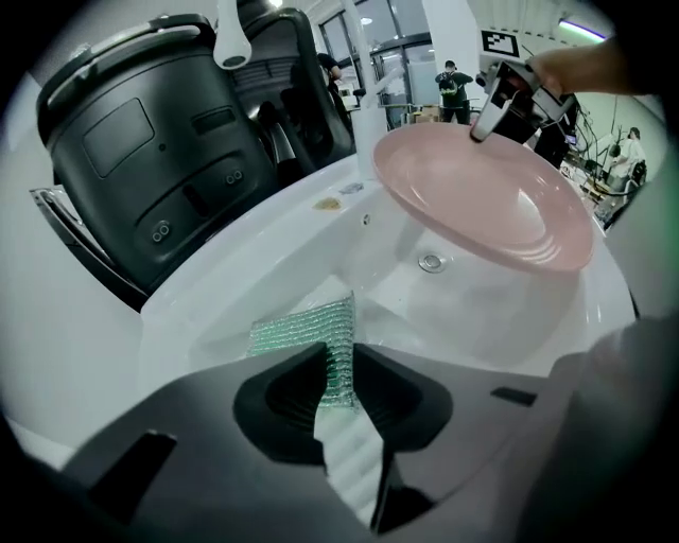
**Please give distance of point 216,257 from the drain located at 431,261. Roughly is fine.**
38 centimetres

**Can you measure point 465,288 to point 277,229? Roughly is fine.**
34 centimetres

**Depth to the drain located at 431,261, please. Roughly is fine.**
31 centimetres

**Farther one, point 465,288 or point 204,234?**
point 204,234

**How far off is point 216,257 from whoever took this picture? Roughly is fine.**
19 centimetres

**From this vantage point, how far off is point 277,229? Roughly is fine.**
21 centimetres

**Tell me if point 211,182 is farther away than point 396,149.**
yes

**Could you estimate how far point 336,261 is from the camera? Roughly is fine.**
22 centimetres

